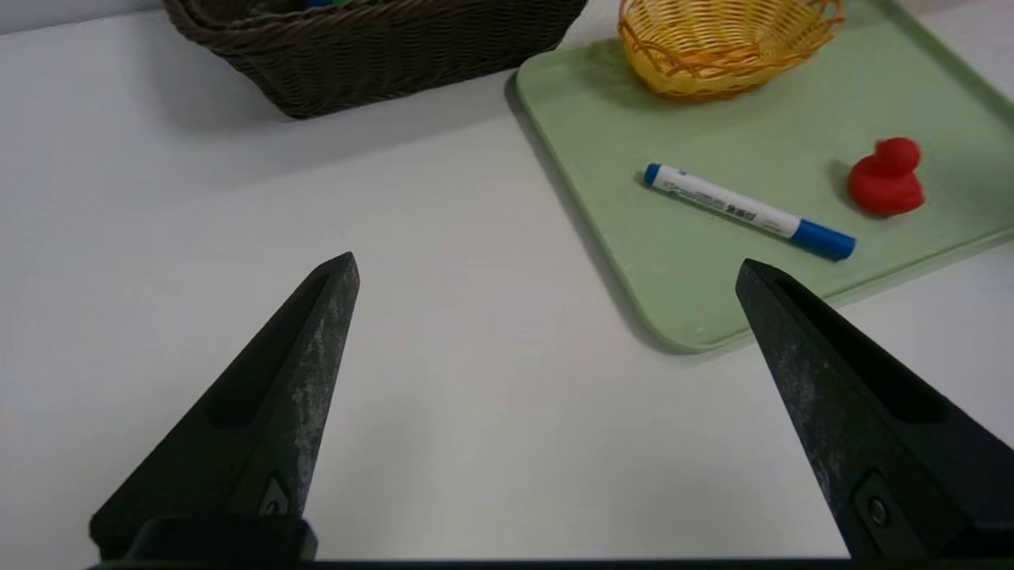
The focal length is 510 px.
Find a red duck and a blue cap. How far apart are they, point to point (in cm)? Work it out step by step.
Red duck: at (885, 178), depth: about 34.7 cm
Blue cap: at (824, 240), depth: about 33.4 cm
Difference across the image: about 6.7 cm
Depth difference = 34.7 - 33.4 = 1.3 cm
Straight-line distance = sqrt(difference across the image^2 + depth difference^2) = sqrt(6.7^2 + 1.3^2) = 6.8 cm
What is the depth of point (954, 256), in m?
0.35
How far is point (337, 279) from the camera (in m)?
0.11
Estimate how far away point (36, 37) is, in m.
0.40
